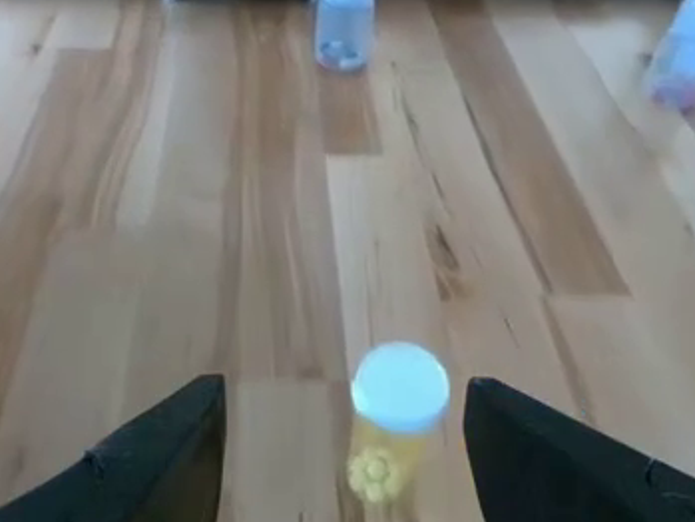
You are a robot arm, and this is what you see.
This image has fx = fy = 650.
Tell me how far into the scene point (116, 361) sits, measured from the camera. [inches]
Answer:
About 9.9 in
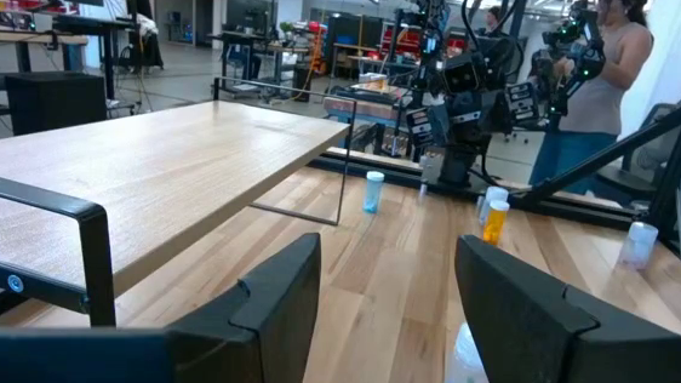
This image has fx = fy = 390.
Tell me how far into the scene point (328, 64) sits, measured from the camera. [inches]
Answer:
About 158.7 in
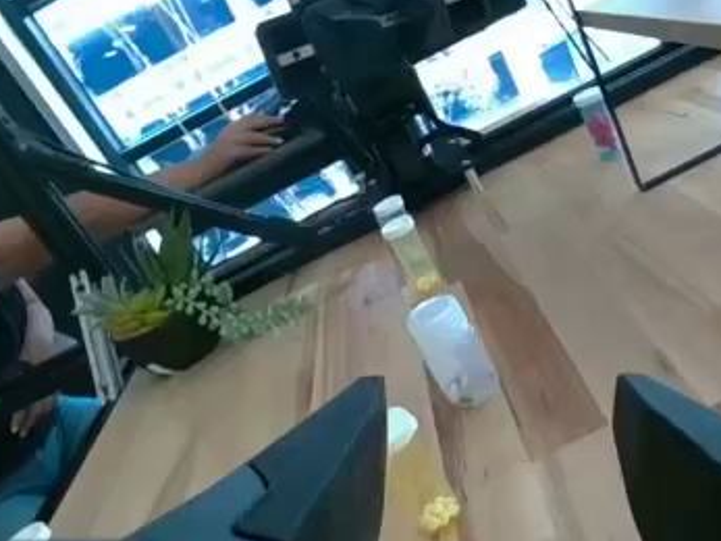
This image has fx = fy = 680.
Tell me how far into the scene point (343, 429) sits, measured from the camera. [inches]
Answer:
About 3.3 in
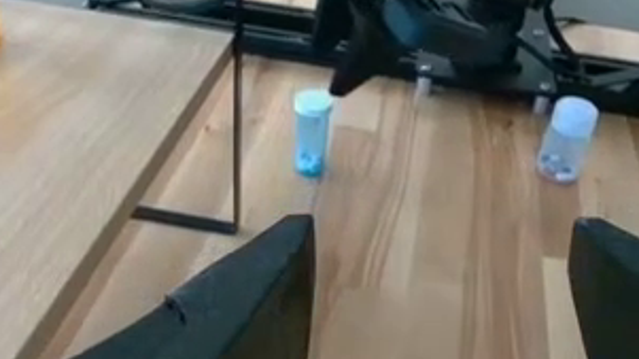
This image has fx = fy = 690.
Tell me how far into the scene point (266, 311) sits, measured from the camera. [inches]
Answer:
About 3.0 in
